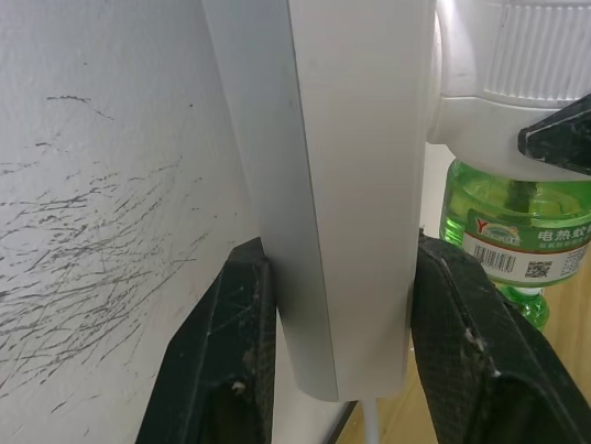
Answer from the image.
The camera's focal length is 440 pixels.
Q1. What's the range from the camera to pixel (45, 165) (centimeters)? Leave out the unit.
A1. 11.0

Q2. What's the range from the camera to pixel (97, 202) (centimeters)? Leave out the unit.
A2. 12.2

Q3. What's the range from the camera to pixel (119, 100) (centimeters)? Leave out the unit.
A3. 11.8

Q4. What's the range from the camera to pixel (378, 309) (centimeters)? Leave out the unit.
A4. 8.5

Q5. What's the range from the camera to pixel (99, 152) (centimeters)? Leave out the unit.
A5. 11.9

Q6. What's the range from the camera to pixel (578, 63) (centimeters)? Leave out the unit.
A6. 8.2

